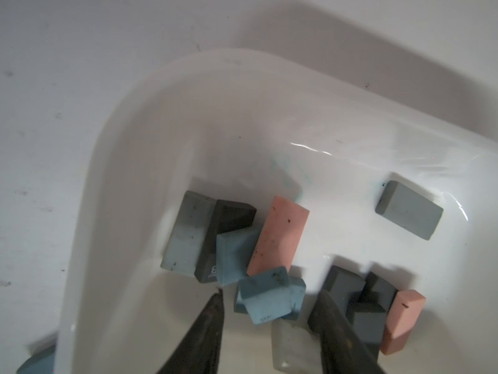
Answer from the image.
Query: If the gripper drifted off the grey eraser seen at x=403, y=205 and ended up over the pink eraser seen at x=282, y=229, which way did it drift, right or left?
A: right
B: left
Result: B
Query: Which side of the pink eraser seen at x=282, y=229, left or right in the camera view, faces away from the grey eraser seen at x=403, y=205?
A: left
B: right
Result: A
